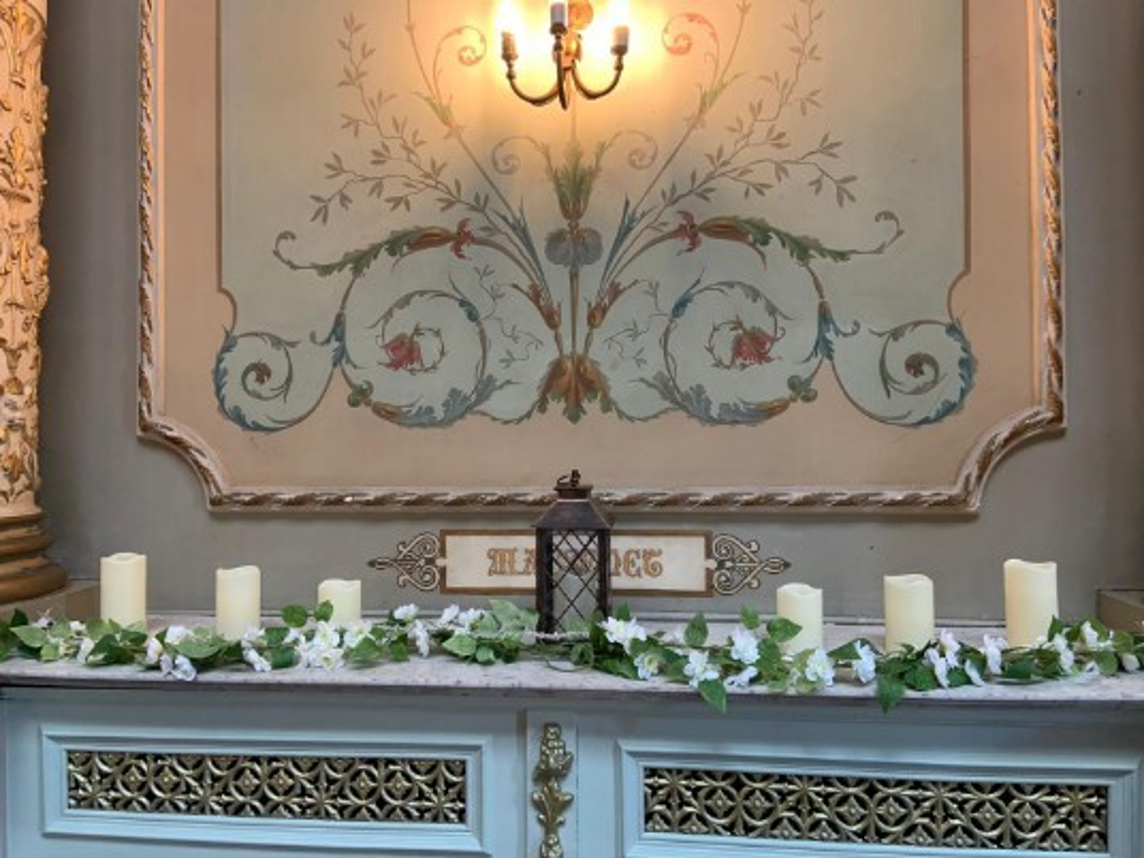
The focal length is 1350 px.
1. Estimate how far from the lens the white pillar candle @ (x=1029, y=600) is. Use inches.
The camera is 84.3 in from the white pillar candle @ (x=1029, y=600).
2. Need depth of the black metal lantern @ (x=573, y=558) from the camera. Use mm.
It's roughly 2372 mm from the lens.
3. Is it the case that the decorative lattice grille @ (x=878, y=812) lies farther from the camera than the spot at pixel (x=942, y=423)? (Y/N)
N
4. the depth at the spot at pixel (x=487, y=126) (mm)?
The spot at pixel (x=487, y=126) sits about 2505 mm away.
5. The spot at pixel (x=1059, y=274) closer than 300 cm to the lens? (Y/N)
Y
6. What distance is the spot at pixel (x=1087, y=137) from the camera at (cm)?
Looks like 237.9 cm.
